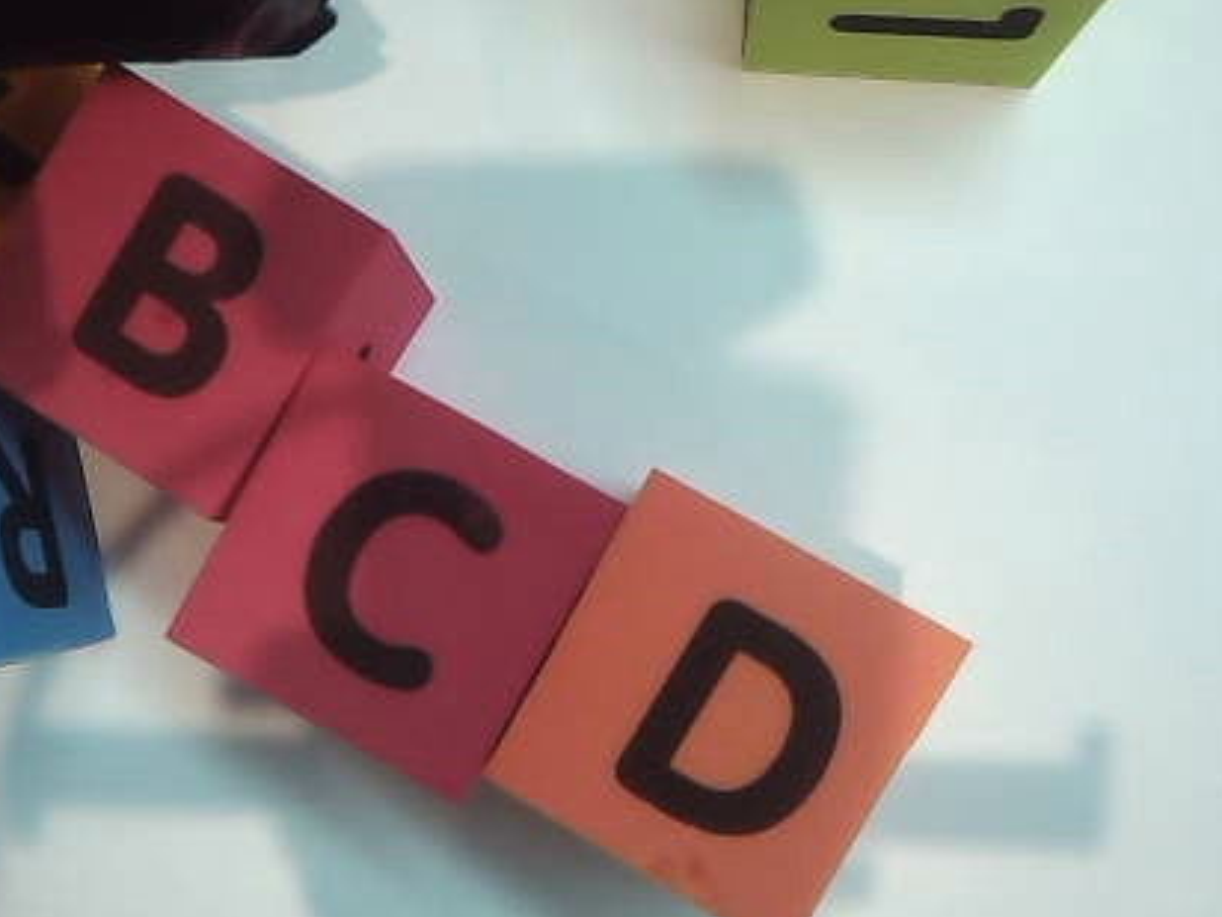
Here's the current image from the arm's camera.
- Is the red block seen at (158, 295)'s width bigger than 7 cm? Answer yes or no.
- no
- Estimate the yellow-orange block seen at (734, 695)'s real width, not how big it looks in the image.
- approximately 4.8 cm
